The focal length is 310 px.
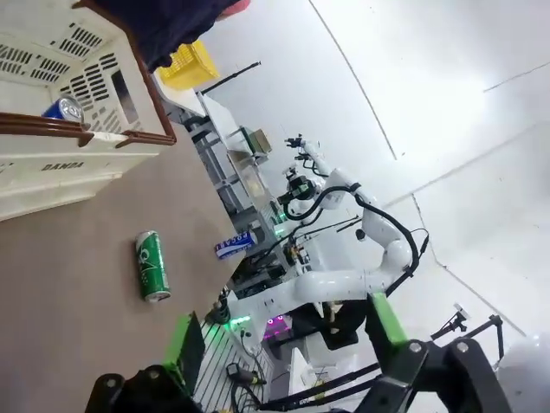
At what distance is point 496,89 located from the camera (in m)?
3.008

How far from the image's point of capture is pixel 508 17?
2.713 meters

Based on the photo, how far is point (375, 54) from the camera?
317.9cm

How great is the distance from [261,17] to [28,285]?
3.726 m

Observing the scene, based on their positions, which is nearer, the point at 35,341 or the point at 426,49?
the point at 35,341

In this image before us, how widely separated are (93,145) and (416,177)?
369.6 centimetres

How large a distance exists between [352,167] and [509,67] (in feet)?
8.290

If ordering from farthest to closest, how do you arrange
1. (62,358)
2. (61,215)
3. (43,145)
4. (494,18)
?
1. (494,18)
2. (61,215)
3. (62,358)
4. (43,145)

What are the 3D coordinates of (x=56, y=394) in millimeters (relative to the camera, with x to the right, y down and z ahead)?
(-283, 242, 282)

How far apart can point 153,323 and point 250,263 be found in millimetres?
2362

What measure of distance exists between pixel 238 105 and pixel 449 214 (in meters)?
2.891

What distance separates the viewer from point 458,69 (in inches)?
120.03

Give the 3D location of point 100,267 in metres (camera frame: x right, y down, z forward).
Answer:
(-0.324, 0.113, 0.516)

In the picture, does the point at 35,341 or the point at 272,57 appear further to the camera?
the point at 272,57

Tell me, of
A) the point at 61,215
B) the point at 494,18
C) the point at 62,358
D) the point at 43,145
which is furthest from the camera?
the point at 494,18

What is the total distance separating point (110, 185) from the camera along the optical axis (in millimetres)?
643

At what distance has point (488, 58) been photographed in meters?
2.921

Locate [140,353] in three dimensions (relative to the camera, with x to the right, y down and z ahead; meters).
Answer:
(-0.247, 0.271, 0.499)

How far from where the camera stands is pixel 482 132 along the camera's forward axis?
10.447 feet

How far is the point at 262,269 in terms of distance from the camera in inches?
113.86

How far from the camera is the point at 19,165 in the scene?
22.7cm

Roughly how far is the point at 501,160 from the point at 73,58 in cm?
426.5

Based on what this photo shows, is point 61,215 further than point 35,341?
Yes
